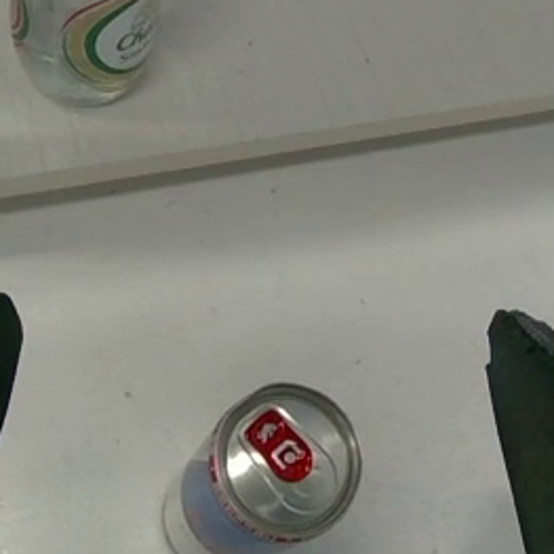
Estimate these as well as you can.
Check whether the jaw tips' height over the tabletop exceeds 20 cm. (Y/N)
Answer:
Y
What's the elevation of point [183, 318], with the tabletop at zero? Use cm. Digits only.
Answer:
0.0
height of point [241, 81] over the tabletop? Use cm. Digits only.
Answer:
6.5
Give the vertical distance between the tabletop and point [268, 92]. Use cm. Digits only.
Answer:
6.5
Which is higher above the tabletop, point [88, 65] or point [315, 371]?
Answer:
point [88, 65]
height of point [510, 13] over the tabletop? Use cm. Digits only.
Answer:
6.5
